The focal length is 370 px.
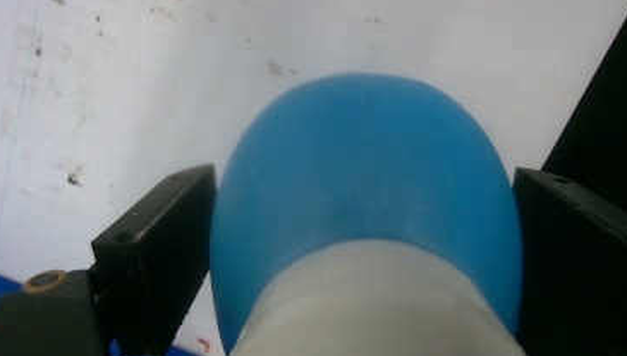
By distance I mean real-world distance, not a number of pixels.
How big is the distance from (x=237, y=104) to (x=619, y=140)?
31.6 cm

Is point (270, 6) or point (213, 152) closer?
point (270, 6)

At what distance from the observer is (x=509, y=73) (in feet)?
0.654

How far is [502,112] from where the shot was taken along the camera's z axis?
0.204m

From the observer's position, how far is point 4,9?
0.701ft

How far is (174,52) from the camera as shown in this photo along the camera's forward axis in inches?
8.32

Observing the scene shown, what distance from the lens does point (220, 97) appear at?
0.706ft

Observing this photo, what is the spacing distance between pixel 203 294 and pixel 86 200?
0.310ft

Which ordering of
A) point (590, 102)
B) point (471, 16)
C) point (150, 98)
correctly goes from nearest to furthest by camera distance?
point (471, 16) < point (150, 98) < point (590, 102)

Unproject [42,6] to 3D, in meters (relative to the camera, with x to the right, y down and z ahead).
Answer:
(-0.151, -0.096, 0.211)

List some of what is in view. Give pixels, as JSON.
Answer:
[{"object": "bottle", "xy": [361, 181]}]

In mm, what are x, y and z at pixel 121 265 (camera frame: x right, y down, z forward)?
(-37, 17, 72)

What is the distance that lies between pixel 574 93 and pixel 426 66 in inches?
3.28

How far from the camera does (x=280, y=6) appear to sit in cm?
20.1

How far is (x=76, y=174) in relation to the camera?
234mm

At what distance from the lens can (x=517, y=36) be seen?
0.638 feet

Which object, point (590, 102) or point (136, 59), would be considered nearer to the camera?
point (136, 59)

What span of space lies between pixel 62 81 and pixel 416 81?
0.202 metres
